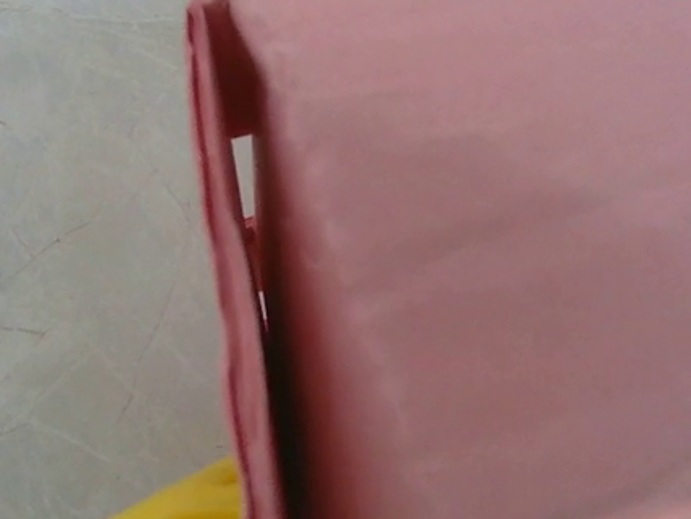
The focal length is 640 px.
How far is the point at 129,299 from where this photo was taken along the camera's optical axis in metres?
0.130

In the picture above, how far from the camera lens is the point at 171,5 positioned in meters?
0.145

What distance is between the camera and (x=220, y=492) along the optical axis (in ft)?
0.247

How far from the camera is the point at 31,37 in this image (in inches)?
5.34

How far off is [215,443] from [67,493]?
30 millimetres

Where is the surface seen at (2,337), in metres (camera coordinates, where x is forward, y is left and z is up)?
(0.123, 0.069, -0.016)

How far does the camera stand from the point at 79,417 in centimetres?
12.3

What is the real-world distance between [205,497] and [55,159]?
8.9 centimetres

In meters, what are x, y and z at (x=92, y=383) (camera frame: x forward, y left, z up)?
(0.125, 0.051, -0.025)

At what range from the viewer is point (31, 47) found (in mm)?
135

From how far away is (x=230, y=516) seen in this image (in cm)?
7.0

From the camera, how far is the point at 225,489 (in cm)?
7.6

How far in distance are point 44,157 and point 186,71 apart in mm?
38

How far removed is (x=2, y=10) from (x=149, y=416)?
9.6 centimetres

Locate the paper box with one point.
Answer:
(517, 257)
